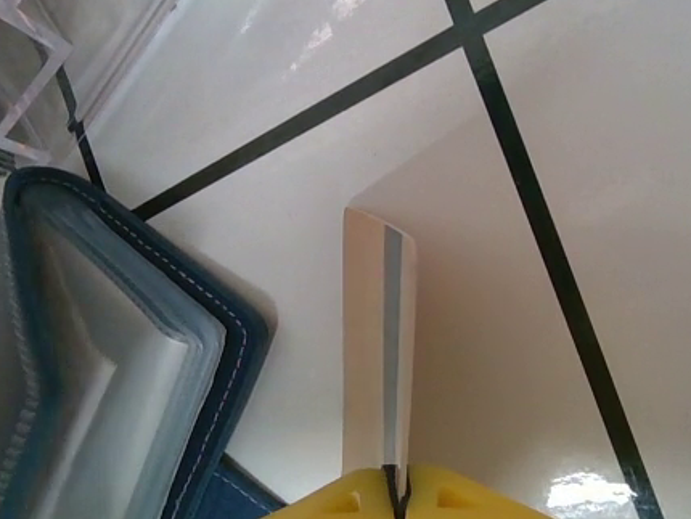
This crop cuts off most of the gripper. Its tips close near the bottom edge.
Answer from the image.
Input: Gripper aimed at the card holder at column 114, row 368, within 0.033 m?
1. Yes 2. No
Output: 2
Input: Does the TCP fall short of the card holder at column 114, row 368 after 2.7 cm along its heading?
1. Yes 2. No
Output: 1
